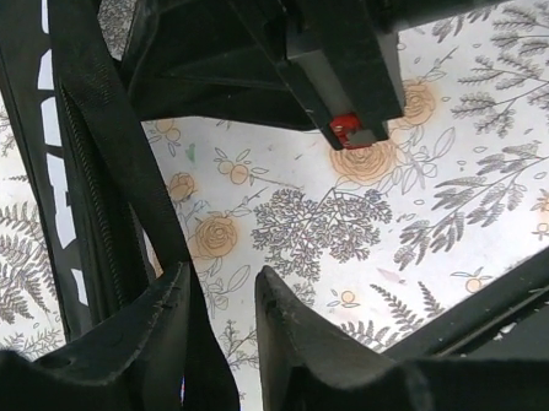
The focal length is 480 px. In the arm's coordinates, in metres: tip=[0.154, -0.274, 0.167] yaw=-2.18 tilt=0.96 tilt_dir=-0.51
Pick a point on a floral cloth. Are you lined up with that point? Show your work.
Floral cloth: at (385, 233)
Where the gripper would land if lowered vertically: (257, 267)
Error right in the image ≈ 0.078 m
Error up in the image ≈ 0.021 m
Image right, in the arm's axes = (cos(yaw), sin(yaw)) = (cos(-2.18), sin(-2.18)) = (-0.572, -0.820)
Image up, in the arm's axes = (-sin(yaw), cos(yaw)) = (0.820, -0.572)
Move = error right × image right + error up × image up = 0.078 × (-0.572, -0.820) + 0.021 × (0.820, -0.572) = (-0.027, -0.076) m
New position = tip + move = (0.154, -0.274) + (-0.027, -0.076) = (0.127, -0.350) m
Distance to move = √((-0.027)² + (-0.076)²) = 0.081 m
Lined up (within 0.02 m)? 0.081 ≥ 0.02, so no
